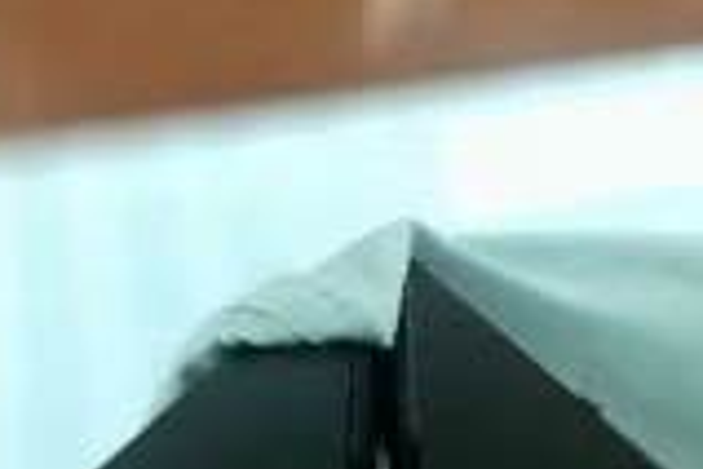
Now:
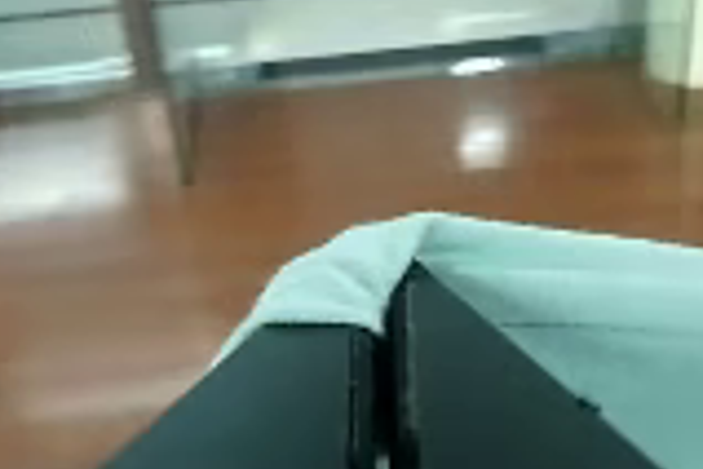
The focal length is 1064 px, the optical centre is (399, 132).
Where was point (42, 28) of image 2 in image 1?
out of view
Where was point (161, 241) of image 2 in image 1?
out of view
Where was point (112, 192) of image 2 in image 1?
out of view
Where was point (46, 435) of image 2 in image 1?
out of view
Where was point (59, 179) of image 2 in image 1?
out of view
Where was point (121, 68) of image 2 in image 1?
out of view
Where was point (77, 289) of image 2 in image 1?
out of view
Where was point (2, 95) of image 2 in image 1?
out of view
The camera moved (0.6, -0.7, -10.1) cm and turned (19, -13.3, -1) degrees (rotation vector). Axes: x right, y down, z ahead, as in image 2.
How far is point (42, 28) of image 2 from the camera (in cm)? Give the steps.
In image 1: out of view, so can't triangulate
Depth ≈ 150.9 cm
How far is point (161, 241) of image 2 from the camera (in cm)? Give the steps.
In image 1: out of view, so can't triangulate
Depth ≈ 125.0 cm
